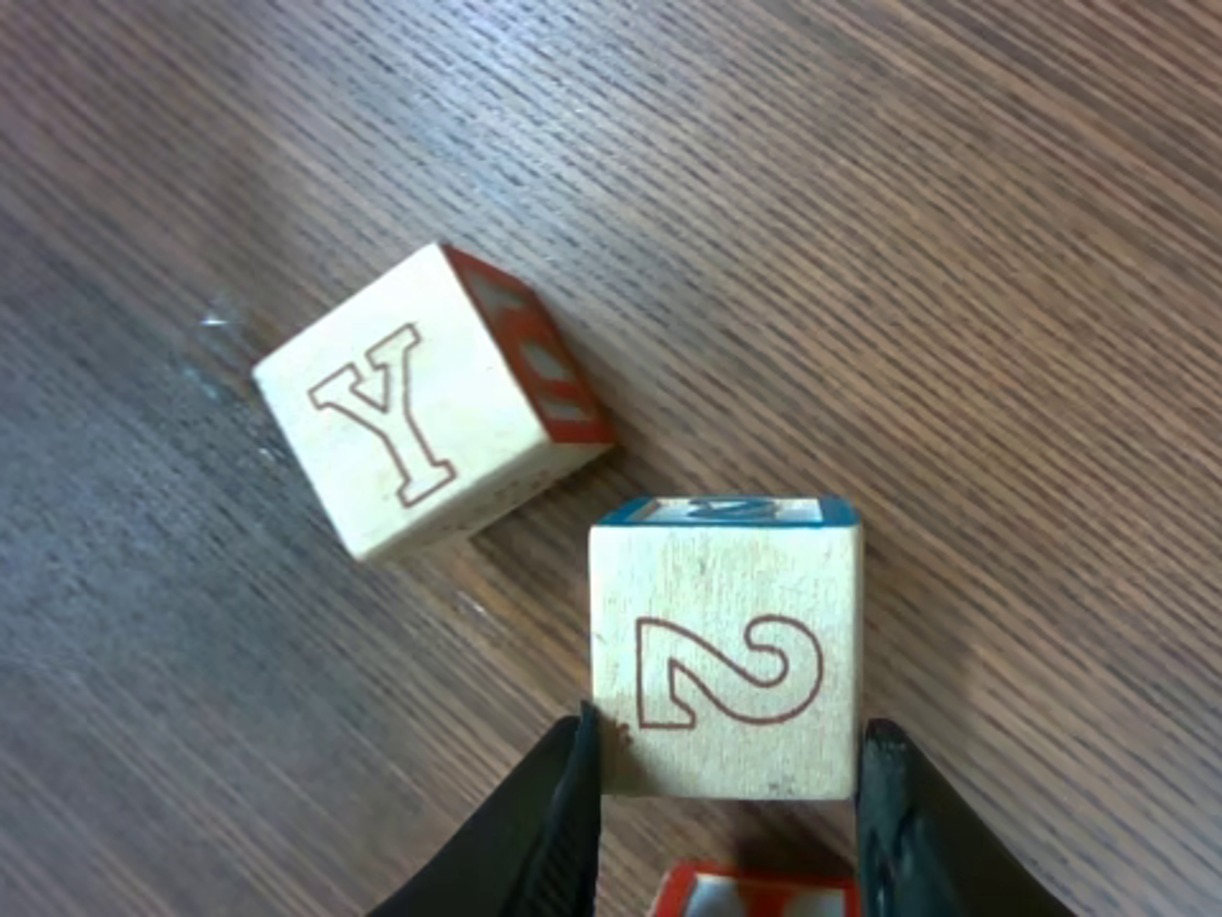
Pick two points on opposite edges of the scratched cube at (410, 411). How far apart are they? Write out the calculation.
Actual size: about 4.0 cm
Edge pixels: (305, 473), (554, 328)
Size in the image = sqrt((554 - 305)^2 + (473 - 328)^2) = 288 px
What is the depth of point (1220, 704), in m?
0.12
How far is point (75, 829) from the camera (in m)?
0.14
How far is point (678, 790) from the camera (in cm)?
9.0
